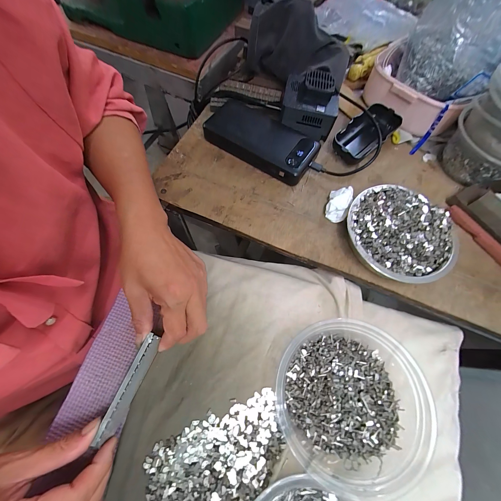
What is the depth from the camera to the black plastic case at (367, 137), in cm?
32.8
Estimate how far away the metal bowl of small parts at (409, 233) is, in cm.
27.2
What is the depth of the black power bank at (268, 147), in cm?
32.0
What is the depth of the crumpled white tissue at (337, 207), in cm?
29.0
